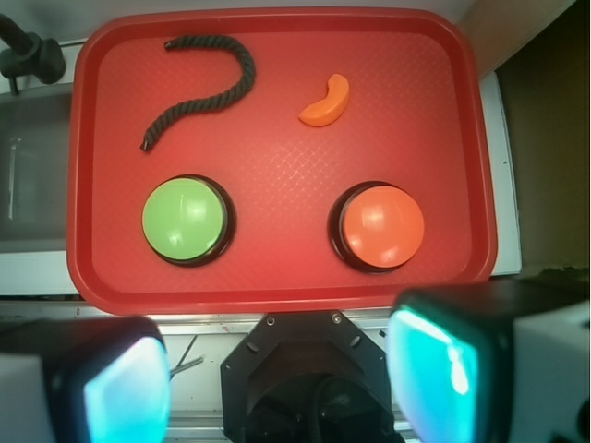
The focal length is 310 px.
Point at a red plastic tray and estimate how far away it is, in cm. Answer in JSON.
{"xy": [276, 282], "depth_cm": 30.5}
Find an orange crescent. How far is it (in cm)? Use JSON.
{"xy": [327, 102], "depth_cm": 30.7}
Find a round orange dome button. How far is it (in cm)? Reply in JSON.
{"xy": [380, 225], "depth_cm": 27.1}
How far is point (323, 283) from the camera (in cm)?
30.5
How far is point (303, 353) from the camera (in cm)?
25.6
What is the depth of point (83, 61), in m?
0.312
